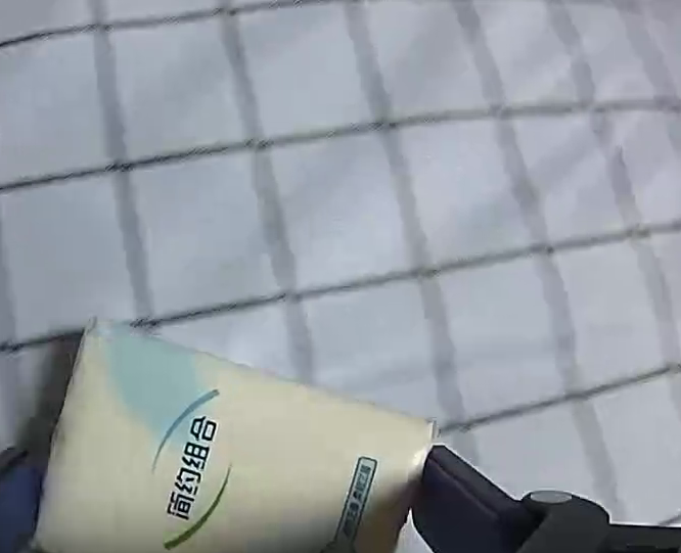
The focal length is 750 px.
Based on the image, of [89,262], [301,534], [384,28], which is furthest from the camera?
[384,28]

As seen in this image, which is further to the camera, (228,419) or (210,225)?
(210,225)

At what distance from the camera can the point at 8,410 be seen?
16.6cm

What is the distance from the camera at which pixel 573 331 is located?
19.9 cm

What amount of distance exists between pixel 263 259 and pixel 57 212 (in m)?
0.05

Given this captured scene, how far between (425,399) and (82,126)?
11.0 cm

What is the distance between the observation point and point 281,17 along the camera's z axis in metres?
0.20

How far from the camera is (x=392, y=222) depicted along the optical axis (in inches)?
7.70

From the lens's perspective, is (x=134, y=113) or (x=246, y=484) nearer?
(x=246, y=484)

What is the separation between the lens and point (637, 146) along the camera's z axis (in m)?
0.22

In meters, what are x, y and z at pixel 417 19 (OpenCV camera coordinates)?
(0.024, -0.073, 0.212)

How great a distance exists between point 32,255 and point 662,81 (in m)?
0.20

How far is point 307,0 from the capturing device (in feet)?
0.68

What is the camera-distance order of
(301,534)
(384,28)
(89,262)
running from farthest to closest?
(384,28) > (89,262) > (301,534)

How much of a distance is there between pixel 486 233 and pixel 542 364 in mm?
37

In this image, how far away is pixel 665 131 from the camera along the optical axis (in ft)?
0.75

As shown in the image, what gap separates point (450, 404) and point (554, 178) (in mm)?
71

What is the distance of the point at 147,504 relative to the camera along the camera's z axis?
4.74 inches

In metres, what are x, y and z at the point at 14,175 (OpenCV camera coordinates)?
(-0.081, -0.026, 0.179)

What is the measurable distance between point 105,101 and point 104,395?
0.10 m

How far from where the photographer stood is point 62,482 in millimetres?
120

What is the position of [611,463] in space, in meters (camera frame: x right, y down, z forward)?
(0.072, 0.048, 0.189)
